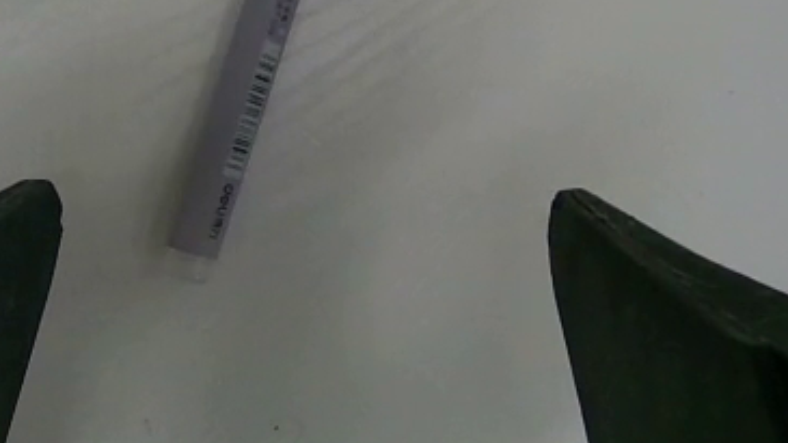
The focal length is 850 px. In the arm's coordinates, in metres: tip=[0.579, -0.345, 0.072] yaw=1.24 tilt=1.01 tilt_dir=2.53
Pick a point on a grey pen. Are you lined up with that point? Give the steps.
Grey pen: at (255, 52)
Going straight down, the gripper lands at: (248, 194)
Error right in the image ≈ -0.001 m
Error up in the image ≈ 0.029 m
Image right, in the arm's axes = (cos(yaw), sin(yaw)) = (cos(1.24), sin(1.24)) = (0.325, 0.946)
Image up, in the arm's axes = (-sin(yaw), cos(yaw)) = (-0.946, 0.325)
Move = error right · image right + error up · image up = -0.001 · (0.325, 0.946) + 0.029 · (-0.946, 0.325) = (-0.028, 0.008) m
New position = tip + move = (0.579, -0.345) + (-0.028, 0.008) = (0.551, -0.337) m
Distance to move = √((-0.028)² + 0.008²) = 0.029 m
Lined up (within 0.02 m)? 0.029 ≥ 0.02, so no
